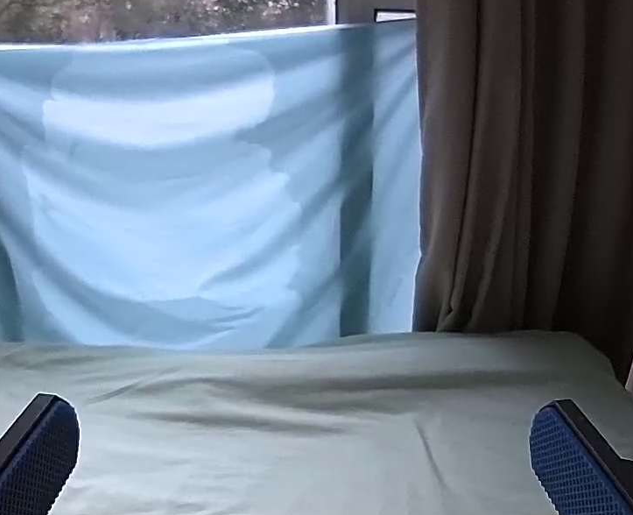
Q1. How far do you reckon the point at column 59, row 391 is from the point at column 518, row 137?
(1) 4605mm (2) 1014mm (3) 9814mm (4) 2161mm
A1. (2) 1014mm

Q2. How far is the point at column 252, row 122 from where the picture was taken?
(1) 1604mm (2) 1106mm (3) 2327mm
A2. (2) 1106mm

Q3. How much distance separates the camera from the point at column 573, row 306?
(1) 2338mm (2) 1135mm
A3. (2) 1135mm

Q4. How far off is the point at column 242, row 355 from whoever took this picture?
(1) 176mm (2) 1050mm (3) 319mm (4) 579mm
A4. (2) 1050mm

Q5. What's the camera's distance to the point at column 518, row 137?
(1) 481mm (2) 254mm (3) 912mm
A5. (3) 912mm

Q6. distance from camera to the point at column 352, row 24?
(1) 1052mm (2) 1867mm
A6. (1) 1052mm

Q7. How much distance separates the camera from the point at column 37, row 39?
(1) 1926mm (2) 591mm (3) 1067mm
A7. (3) 1067mm

